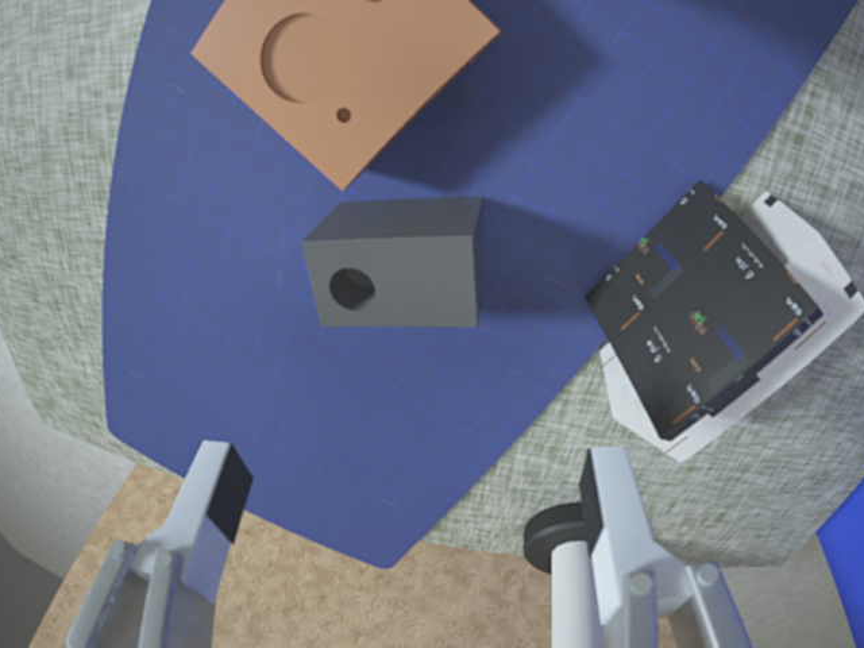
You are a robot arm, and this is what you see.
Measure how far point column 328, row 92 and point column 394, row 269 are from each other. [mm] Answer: 82
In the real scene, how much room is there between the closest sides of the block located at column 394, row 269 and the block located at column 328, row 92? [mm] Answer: 16
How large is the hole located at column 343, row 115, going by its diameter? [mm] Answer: 7
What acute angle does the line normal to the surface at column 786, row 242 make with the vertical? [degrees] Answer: 90
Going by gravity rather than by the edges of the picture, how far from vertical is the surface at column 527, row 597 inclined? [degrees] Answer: 0
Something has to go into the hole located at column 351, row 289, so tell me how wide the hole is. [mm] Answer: 22
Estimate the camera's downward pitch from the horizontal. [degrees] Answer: 56
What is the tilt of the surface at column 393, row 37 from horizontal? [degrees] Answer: 0
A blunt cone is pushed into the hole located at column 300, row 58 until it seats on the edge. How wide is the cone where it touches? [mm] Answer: 40
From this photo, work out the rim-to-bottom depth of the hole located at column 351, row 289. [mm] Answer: 23
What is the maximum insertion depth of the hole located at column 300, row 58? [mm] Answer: 3
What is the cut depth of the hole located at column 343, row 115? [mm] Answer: 6
